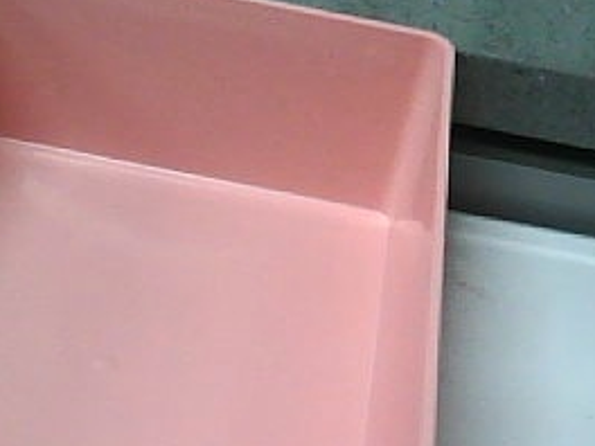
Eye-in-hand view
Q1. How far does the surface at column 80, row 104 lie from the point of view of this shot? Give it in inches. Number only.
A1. 22.2

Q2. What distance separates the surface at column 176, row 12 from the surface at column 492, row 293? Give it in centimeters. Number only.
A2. 20.3

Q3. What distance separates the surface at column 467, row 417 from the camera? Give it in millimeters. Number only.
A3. 471

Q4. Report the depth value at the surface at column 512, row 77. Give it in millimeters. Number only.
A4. 540

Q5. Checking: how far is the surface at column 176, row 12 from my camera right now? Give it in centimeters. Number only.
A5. 52.8

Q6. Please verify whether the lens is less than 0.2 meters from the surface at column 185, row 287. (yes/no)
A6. No.

